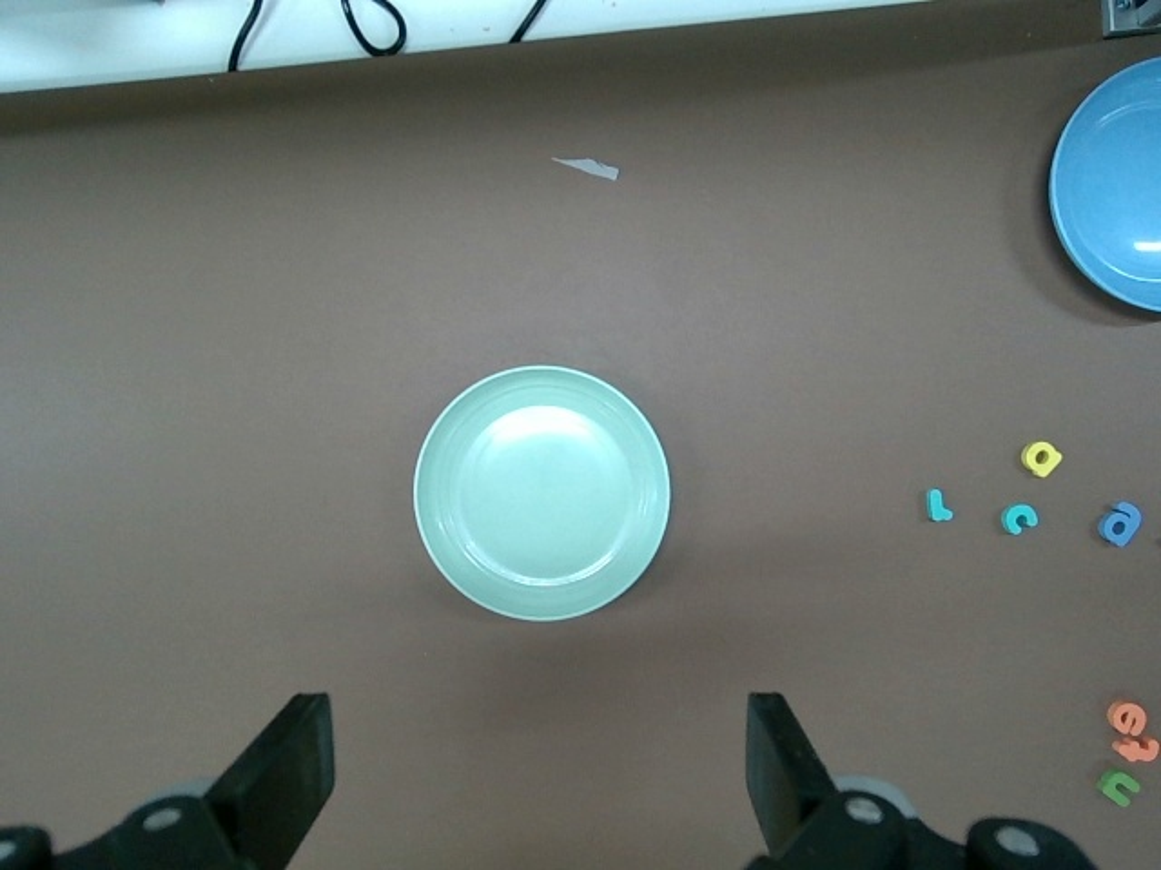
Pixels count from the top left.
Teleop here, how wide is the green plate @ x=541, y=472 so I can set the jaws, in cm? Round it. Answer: 20
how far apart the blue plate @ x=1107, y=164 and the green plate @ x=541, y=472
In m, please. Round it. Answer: 0.51
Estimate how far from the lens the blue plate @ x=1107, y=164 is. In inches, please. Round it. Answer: 22
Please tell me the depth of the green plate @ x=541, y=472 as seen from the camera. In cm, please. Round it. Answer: 56
